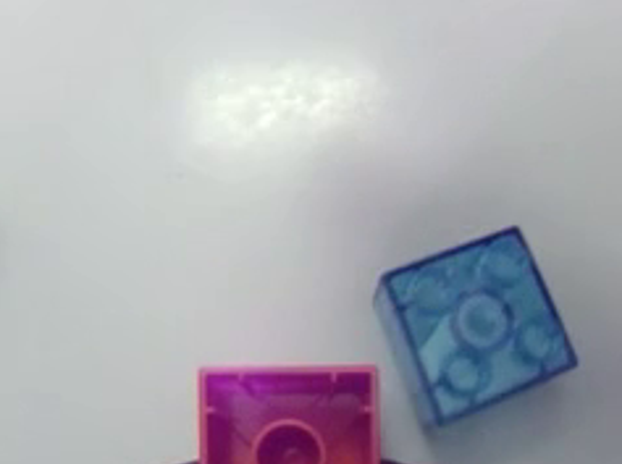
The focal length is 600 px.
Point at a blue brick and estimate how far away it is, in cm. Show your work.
Position in the image: (478, 339)
Opposite edges: (443, 252), (501, 396)
Size in the image = sqrt((501 - 443)^2 + (396 - 252)^2) = 155 px
Real size: about 3.0 cm
Depth = focal length * real size / size in the image = 600 * 3.0 / 155 = 11.6 cm
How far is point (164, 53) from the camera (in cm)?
15.1
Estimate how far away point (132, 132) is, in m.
0.15
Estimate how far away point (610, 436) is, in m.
0.12
